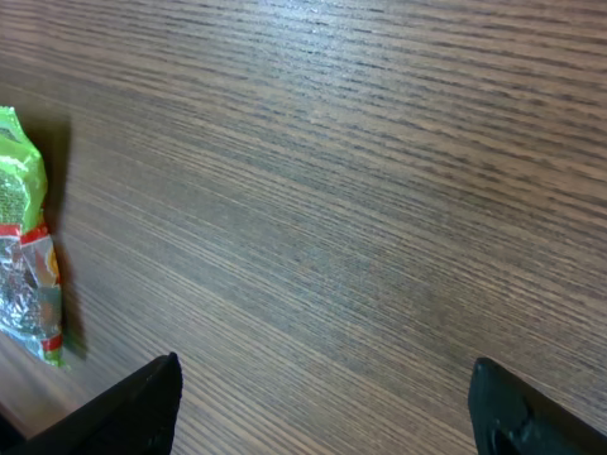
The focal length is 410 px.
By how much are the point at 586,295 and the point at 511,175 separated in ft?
0.125

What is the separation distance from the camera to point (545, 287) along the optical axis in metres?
0.111

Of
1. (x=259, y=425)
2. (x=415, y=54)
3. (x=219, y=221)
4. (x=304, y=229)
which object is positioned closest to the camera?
(x=415, y=54)

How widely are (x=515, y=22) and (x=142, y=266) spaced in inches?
7.55

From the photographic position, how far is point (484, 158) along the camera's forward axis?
0.111m

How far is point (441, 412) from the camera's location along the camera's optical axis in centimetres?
14.1

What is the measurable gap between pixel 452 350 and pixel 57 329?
252 mm

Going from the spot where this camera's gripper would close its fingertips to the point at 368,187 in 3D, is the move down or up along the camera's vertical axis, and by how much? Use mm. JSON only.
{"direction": "up", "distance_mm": 48}

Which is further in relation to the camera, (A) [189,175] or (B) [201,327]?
(B) [201,327]

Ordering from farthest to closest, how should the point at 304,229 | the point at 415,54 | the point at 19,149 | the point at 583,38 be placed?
the point at 19,149, the point at 304,229, the point at 415,54, the point at 583,38

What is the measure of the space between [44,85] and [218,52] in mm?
123

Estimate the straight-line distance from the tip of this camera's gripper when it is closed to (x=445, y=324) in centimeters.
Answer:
5.5

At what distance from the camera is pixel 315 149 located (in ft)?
0.459

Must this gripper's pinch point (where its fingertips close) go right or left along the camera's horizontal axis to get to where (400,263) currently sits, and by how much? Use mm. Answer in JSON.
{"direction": "right", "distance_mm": 27}

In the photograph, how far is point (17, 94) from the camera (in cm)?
23.7

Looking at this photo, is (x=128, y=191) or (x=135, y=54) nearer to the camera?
(x=135, y=54)

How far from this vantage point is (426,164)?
0.121m

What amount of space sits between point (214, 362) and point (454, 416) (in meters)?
0.116

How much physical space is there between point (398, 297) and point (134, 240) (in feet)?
0.462

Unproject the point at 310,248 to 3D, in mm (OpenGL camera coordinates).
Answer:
(3, -8, -152)

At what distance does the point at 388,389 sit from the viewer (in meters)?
0.151

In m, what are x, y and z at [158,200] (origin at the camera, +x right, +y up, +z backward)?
(-0.067, 0.013, -0.193)

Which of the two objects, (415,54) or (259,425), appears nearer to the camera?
(415,54)

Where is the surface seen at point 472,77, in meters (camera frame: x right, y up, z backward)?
(0.046, 0.040, -0.108)

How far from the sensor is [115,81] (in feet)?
0.615

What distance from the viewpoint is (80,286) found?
257mm

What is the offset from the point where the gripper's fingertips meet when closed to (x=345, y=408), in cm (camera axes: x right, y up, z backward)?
(1.2, -3.9, -7.0)
